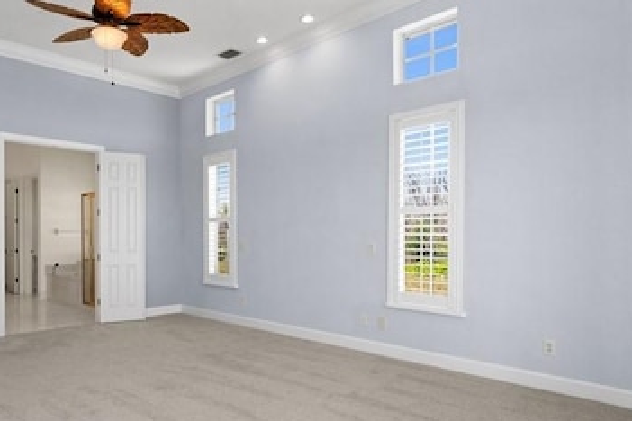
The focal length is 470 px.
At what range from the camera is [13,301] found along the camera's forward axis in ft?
26.5

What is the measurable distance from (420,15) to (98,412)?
4.44m

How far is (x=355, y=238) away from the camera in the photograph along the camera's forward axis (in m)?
5.17

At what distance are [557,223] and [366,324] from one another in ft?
6.63

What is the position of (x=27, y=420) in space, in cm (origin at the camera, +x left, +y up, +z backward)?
(190, -138, -281)

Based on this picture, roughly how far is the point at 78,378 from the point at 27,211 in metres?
7.00

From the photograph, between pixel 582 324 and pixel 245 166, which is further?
pixel 245 166

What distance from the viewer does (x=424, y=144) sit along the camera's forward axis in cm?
472

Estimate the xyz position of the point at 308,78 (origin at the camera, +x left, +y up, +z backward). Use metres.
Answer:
(0.13, 1.54, -5.72)

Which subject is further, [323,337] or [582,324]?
[323,337]

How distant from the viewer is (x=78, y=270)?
8406 mm

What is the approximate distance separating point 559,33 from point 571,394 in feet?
9.05

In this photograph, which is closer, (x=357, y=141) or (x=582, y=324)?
(x=582, y=324)

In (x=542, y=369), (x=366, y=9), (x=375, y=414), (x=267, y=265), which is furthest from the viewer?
(x=267, y=265)

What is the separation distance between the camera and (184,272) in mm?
7259

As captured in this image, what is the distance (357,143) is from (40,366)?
12.6ft

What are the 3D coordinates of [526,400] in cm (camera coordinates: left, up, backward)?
(-152, -141, -366)

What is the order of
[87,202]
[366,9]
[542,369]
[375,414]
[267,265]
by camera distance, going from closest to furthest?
[375,414] → [542,369] → [366,9] → [267,265] → [87,202]

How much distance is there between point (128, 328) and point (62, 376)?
7.10 feet

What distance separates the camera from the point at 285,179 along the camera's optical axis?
5877 millimetres

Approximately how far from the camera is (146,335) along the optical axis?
216 inches

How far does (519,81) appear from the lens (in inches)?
165

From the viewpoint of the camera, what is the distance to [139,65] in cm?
643
